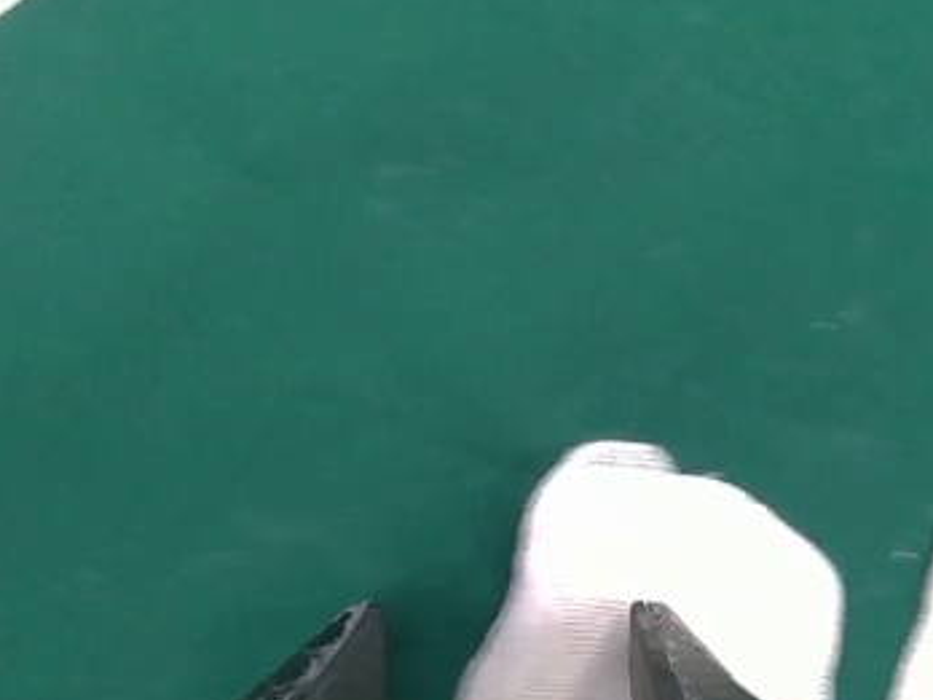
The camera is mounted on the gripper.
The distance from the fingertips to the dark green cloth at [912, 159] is ten centimetres.
